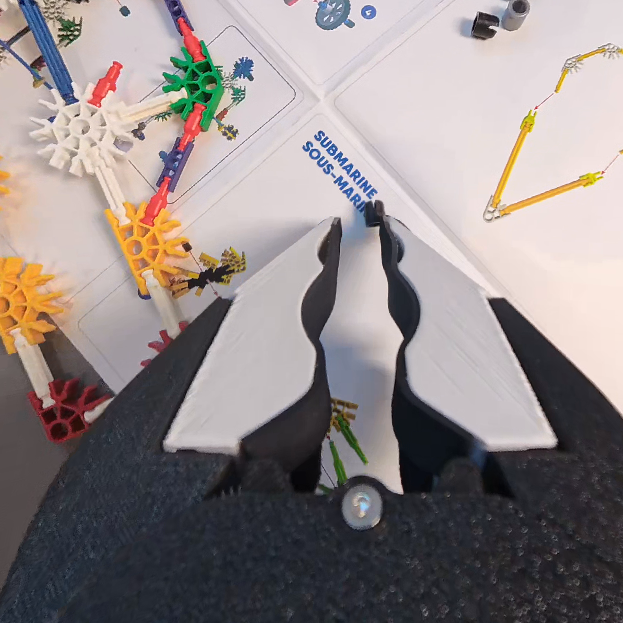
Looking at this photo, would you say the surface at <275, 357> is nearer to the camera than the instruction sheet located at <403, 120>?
Yes.
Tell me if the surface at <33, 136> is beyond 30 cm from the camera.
No.
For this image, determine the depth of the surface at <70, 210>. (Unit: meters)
Approx. 0.174 m.
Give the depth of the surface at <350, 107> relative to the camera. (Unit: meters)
Approx. 0.156 m.
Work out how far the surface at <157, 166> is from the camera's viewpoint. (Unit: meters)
Approx. 0.169 m.
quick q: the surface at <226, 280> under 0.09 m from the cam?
No.
